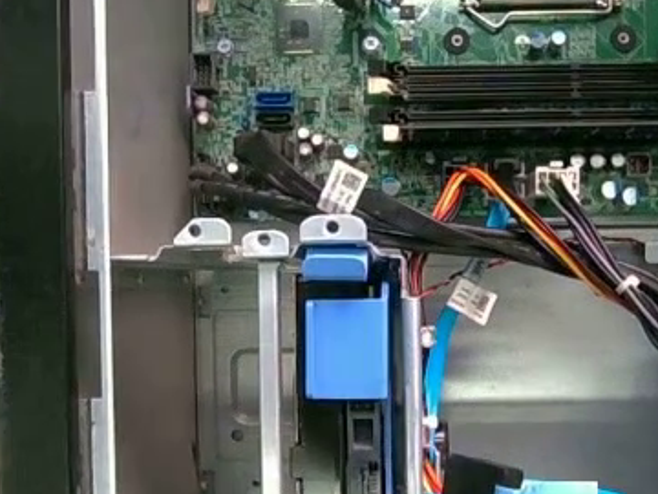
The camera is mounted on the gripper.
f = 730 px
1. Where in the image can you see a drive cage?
238,456
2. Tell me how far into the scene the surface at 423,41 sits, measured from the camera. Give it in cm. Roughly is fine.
33
